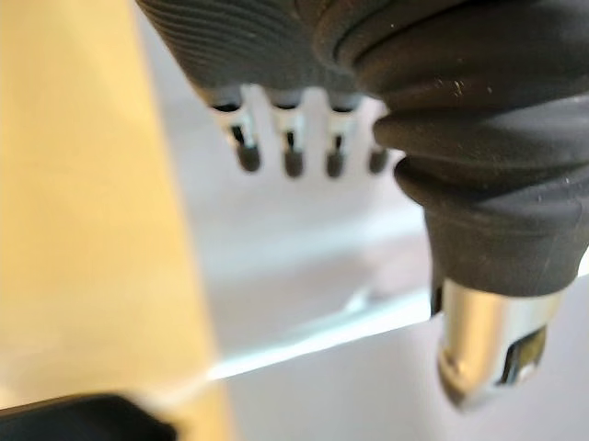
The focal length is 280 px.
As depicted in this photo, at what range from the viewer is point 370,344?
0.630m

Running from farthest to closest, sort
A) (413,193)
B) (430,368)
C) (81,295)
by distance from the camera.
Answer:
(430,368)
(81,295)
(413,193)

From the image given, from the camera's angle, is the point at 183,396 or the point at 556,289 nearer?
the point at 556,289

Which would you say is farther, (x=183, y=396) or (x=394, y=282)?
(x=394, y=282)

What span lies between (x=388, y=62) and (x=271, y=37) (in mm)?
38

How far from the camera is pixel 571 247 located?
0.061 m

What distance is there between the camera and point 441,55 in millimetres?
55

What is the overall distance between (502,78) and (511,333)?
7.8cm

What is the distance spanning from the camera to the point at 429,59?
57 millimetres

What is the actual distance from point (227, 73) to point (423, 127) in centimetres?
7.3

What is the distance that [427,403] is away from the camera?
2.025 feet

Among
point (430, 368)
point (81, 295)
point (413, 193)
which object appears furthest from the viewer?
point (430, 368)

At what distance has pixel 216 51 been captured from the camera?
0.089 metres

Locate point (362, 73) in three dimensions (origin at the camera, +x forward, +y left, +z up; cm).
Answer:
(7.3, -1.6, 4.1)

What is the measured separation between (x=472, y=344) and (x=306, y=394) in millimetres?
625

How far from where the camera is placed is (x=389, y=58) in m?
0.063

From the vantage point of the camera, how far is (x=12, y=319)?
0.184 metres

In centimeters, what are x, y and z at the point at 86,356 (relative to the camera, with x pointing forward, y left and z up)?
(14.4, 11.1, -6.5)

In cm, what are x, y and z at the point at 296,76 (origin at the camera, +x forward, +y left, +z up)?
(9.9, 0.2, 5.4)

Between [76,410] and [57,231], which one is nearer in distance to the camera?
[76,410]

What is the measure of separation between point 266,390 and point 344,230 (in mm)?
404

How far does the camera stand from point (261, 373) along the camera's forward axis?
0.633m

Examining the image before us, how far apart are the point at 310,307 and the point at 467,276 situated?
1.918 feet
